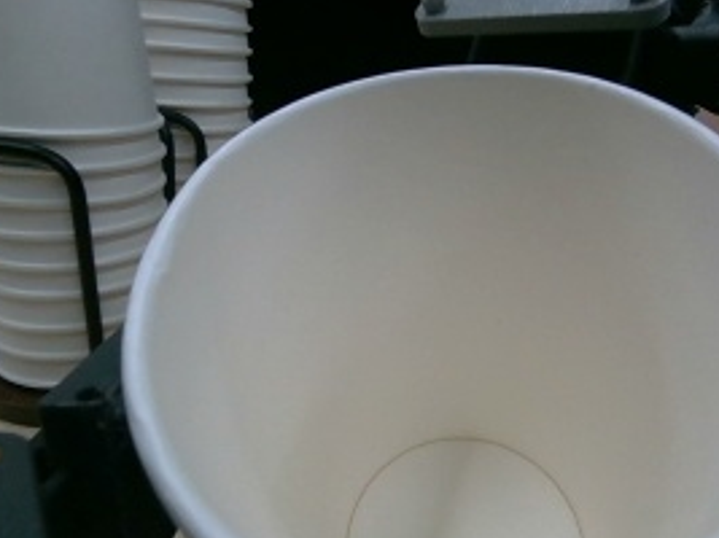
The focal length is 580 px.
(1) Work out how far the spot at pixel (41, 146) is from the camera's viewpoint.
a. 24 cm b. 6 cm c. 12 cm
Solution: a. 24 cm
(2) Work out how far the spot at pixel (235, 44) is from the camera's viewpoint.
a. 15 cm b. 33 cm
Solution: b. 33 cm
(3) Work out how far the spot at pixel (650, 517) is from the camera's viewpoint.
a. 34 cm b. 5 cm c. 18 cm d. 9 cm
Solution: d. 9 cm
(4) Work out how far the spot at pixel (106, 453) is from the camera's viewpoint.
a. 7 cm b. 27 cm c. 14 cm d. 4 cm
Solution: a. 7 cm
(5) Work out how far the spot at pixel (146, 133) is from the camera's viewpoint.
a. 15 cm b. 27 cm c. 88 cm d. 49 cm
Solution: b. 27 cm
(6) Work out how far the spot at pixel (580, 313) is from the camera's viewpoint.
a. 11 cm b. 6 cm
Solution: a. 11 cm
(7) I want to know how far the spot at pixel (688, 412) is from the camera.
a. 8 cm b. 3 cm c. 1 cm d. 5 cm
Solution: a. 8 cm
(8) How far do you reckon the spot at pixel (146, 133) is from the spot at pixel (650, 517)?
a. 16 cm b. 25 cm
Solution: b. 25 cm
